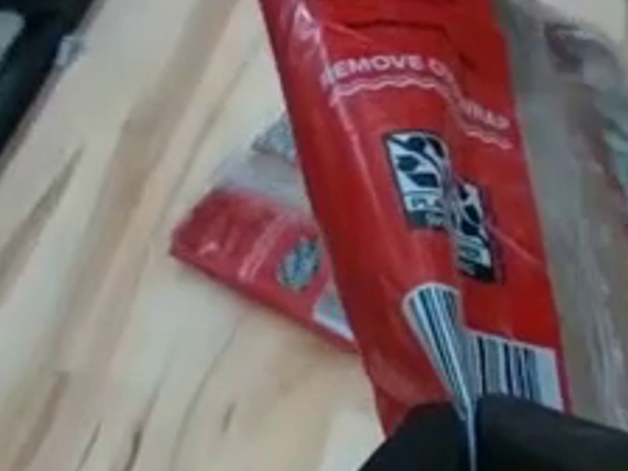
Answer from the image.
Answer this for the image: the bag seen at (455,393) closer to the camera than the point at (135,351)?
yes
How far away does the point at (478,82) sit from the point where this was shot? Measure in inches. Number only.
5.7
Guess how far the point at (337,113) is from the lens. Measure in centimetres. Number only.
13.2
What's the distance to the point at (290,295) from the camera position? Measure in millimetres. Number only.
398
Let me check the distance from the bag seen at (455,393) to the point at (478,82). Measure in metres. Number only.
0.059
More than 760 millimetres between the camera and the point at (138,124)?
no
